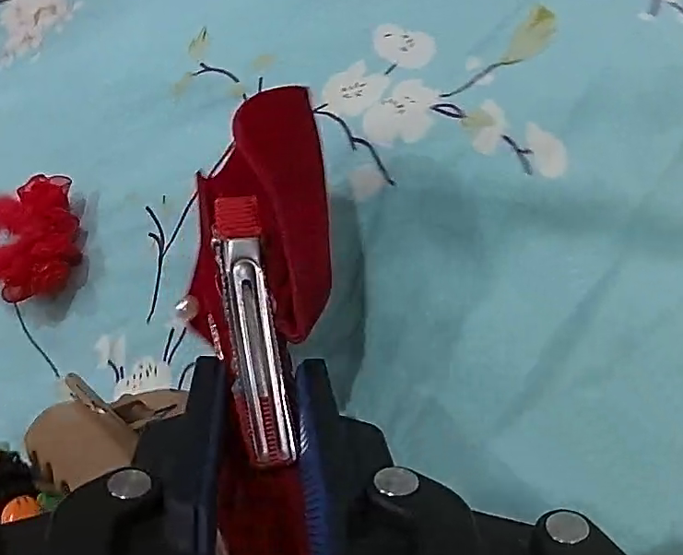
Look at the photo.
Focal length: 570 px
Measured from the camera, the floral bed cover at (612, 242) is 0.14 metres away.
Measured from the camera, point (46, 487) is 0.15 metres away.
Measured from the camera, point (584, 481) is 0.12 metres away.
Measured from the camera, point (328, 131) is 0.18 metres away.
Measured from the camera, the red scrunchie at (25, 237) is 0.20 metres away.
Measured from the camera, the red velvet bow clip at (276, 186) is 0.11 metres away.
